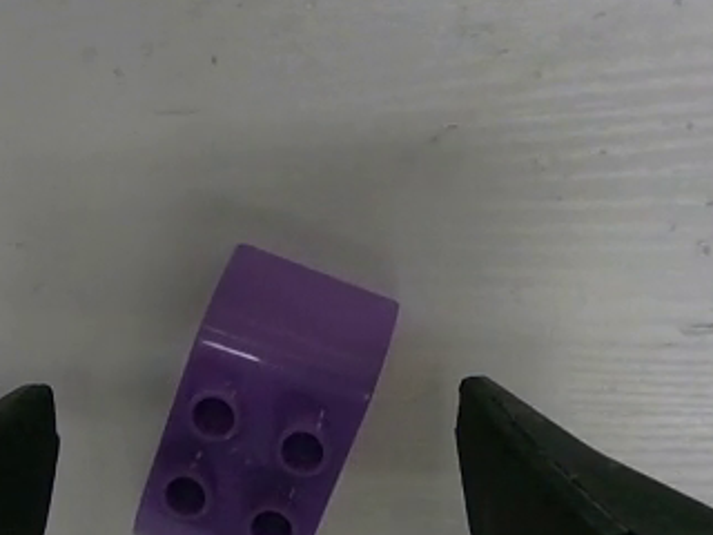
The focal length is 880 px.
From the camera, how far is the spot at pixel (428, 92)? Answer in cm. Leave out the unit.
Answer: 15.5
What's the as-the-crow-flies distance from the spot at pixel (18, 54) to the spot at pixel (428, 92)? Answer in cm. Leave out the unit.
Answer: 7.4
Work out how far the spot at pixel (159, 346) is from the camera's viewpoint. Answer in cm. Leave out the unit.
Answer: 16.9
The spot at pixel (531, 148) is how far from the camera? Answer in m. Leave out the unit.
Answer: 0.156
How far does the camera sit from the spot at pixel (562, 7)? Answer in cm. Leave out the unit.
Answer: 15.0
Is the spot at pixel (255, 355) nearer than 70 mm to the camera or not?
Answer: No
